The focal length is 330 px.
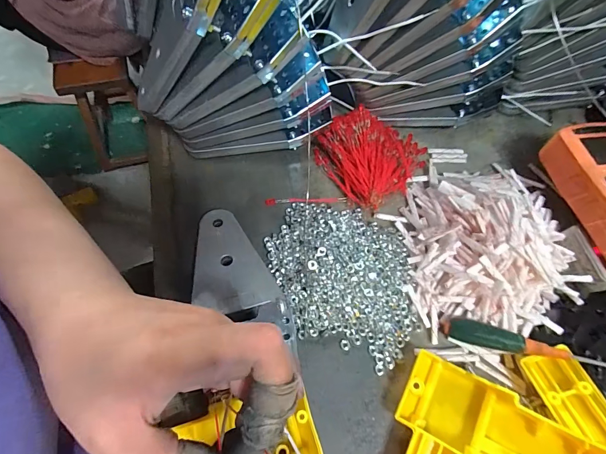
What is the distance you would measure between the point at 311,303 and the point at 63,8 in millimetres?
863

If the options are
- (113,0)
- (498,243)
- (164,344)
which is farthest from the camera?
(113,0)

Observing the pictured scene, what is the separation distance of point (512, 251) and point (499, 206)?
38 millimetres

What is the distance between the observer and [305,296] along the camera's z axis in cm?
25.7

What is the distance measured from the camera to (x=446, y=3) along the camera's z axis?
0.222m

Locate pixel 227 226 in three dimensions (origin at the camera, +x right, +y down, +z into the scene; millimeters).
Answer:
(-62, 0, 276)

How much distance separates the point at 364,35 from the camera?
243mm

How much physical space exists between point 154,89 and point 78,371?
0.641 ft

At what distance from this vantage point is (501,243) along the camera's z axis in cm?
24.6

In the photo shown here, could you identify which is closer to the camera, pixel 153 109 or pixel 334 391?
pixel 334 391

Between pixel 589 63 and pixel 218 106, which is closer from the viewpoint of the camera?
pixel 218 106

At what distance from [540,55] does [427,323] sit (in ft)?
0.857

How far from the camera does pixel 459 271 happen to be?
0.255 meters

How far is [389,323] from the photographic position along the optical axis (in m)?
0.255

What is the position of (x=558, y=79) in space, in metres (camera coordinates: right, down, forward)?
(0.251, -0.145, 0.328)

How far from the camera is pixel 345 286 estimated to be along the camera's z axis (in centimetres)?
25.6

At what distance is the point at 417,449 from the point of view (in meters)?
0.210

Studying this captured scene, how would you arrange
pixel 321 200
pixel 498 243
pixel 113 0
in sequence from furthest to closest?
1. pixel 113 0
2. pixel 321 200
3. pixel 498 243

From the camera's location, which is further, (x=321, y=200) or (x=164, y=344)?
(x=321, y=200)

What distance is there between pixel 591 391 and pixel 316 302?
0.602 ft

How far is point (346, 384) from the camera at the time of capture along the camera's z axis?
241 mm

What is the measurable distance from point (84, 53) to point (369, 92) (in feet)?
2.765

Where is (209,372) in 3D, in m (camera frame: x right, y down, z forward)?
(-0.037, 0.058, 0.135)
